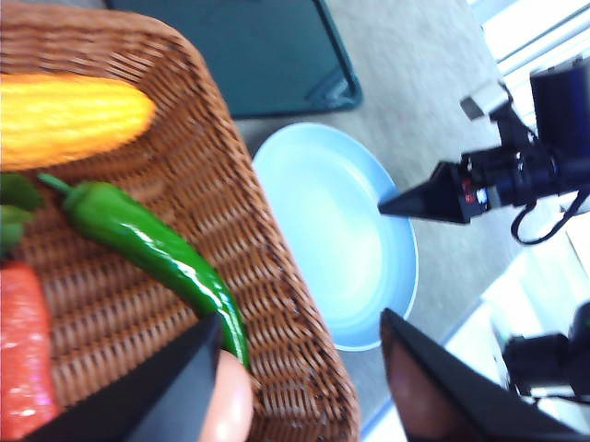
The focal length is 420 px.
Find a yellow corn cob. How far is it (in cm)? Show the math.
Pixel: (58, 117)
Opposite edges: (77, 75), (77, 158)
Apparent span = 158 - 75 = 83 px
Actual span ~ 4.5 cm
Distance = focal length * actual span / apparent span = 420 * 4.5 / 83 = 22.8 cm
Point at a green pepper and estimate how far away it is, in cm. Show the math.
Pixel: (99, 209)
Opposite edges: (144, 269), (174, 231)
Apparent span = sqrt((174 - 144)**2 + (269 - 231)**2) = 48 px
Actual span ~ 2.7 cm
Distance = focal length * actual span / apparent span = 420 * 2.7 / 48 = 23.6 cm
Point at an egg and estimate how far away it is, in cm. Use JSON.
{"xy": [228, 419], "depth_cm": 22.0}
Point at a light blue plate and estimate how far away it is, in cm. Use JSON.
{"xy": [324, 184], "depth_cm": 40.7}
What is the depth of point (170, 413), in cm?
8.6
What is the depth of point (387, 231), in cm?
44.1
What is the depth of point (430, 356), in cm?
9.5
